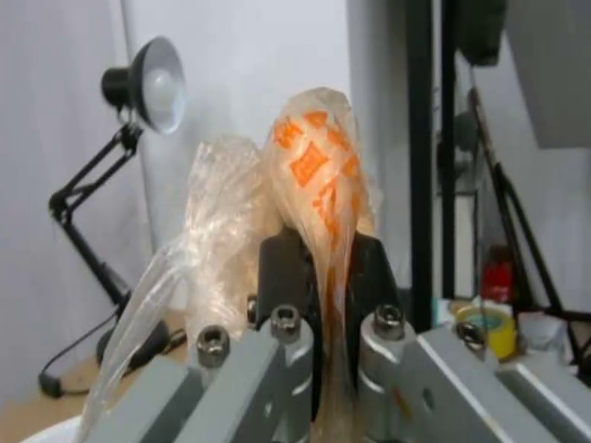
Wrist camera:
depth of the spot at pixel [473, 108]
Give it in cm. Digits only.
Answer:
240.2
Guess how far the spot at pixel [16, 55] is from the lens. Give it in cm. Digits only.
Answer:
86.1
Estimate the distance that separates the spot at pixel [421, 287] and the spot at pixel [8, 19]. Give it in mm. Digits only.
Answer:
1065
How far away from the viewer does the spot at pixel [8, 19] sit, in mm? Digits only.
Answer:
855
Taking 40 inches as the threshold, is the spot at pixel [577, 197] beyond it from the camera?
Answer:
Yes.
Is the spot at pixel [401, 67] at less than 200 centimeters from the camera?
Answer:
Yes.
